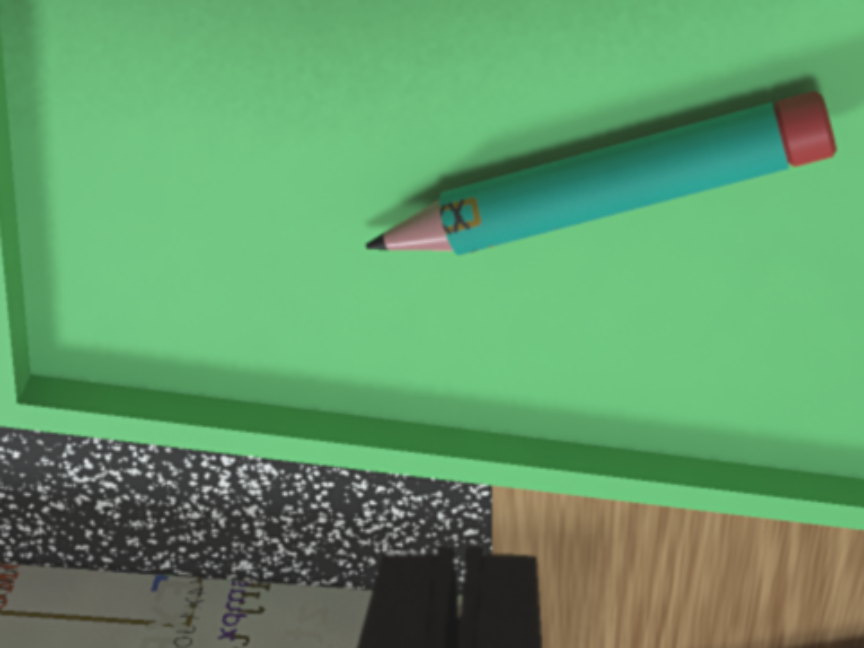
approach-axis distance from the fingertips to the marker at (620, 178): 0.107 m
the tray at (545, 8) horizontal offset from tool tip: right 0.005 m
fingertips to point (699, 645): 0.226 m
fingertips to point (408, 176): 0.125 m
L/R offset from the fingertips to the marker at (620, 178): right 0.018 m
